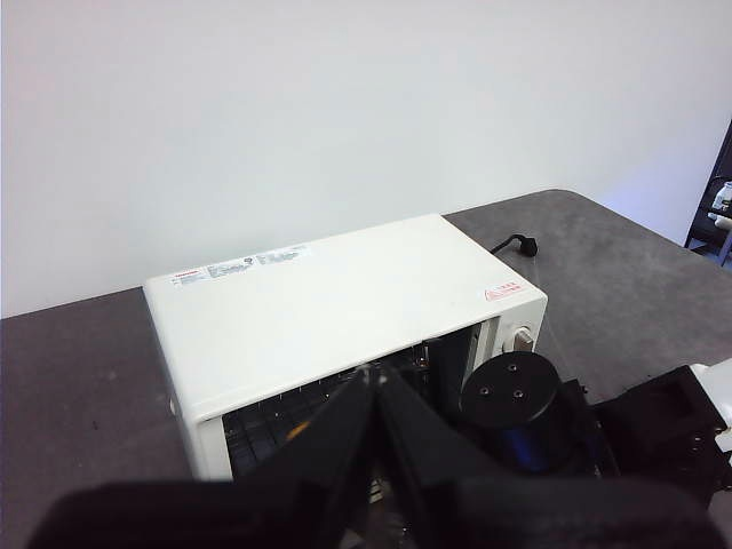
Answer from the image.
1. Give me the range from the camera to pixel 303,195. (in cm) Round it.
87
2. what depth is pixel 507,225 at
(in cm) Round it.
100
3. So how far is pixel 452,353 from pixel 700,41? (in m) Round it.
0.98
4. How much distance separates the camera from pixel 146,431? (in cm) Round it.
61
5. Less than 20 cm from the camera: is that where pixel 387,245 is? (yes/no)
no
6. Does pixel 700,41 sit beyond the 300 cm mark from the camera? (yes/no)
no
